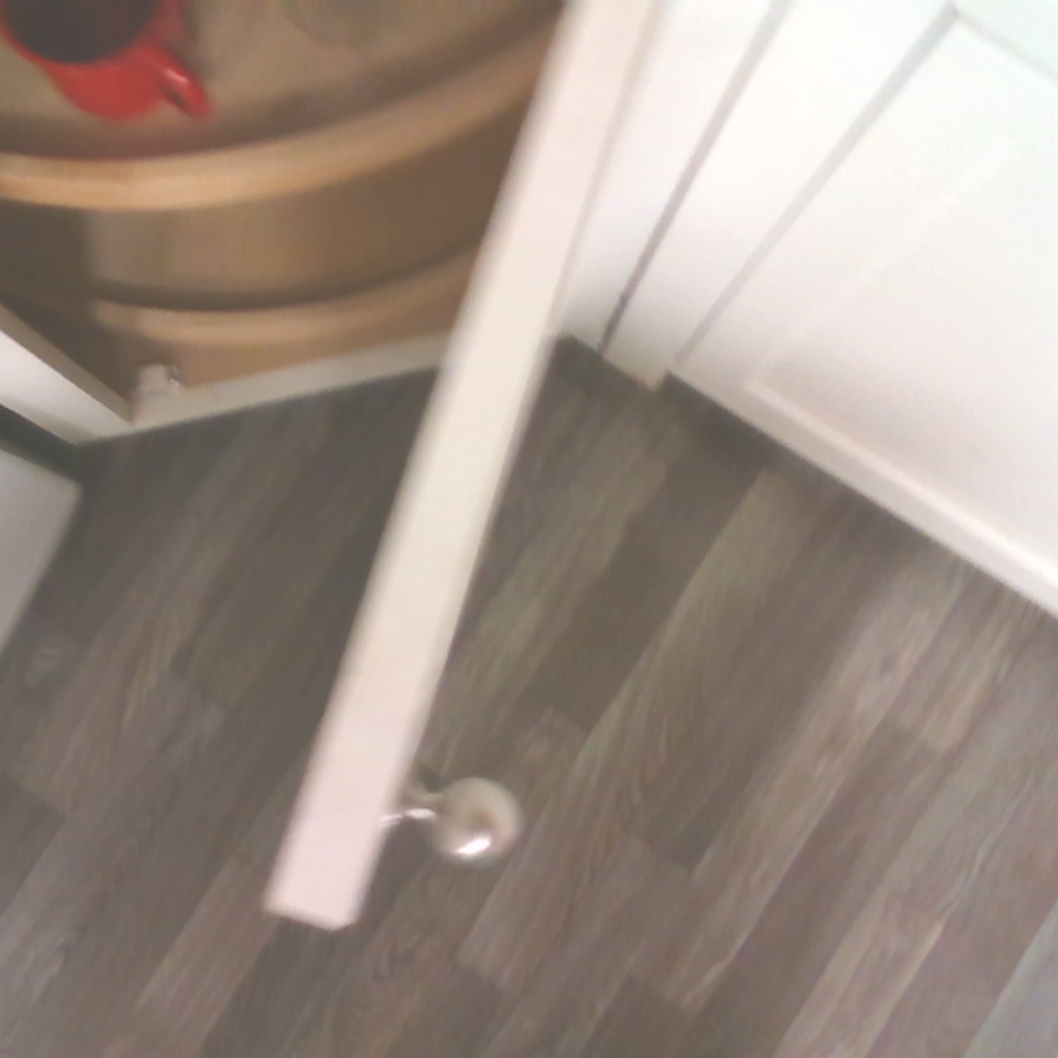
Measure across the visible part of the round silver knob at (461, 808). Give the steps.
Real span: about 2.2 cm
Edges: (436, 853), (479, 778)
Apparent span = sqrt((479 - 436)^2 + (853 - 778)^2) = 86 px
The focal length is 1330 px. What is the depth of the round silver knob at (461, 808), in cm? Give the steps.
Distance from the camera = focal length * real span / apparent span = 1330 * 2.2 / 86 = 34.0 cm
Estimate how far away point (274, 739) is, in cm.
109.0
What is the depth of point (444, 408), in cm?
31.7
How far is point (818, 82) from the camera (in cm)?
57.6
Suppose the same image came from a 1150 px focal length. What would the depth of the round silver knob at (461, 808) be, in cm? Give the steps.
Distance from the camera = focal length * real span / apparent span = 1150 * 2.2 / 86 = 29.4 cm
